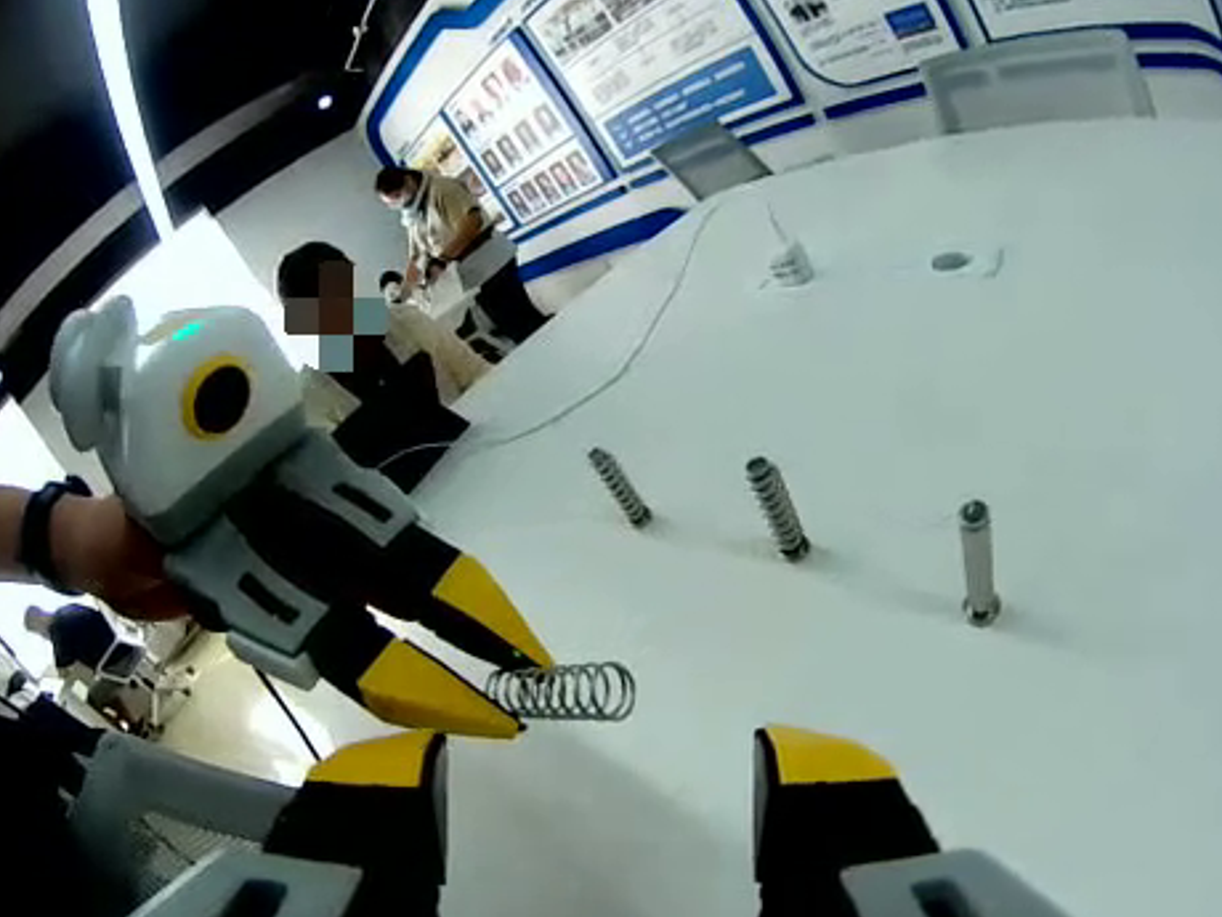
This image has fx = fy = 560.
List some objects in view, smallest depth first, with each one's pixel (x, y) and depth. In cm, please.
- metal pin: [981, 604]; 17.6 cm
- white chair: [705, 158]; 186.3 cm
- white chair: [484, 338]; 246.2 cm
- information poster: [522, 136]; 297.5 cm

